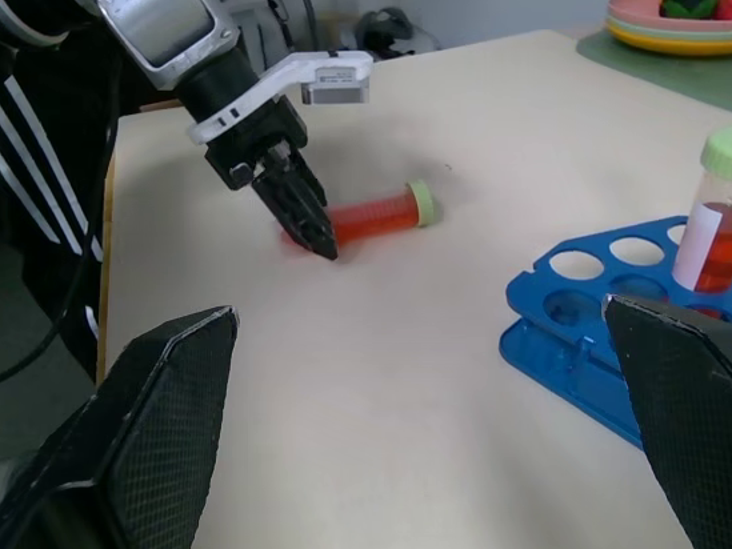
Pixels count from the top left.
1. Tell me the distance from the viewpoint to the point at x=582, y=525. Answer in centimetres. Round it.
21 cm
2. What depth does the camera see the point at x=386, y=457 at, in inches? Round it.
10 in
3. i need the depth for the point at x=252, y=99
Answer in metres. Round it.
0.31 m
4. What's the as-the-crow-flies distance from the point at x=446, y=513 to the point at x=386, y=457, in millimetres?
38 mm
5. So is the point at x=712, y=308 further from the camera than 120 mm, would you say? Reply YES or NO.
YES
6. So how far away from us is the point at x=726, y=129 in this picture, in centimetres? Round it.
23 cm
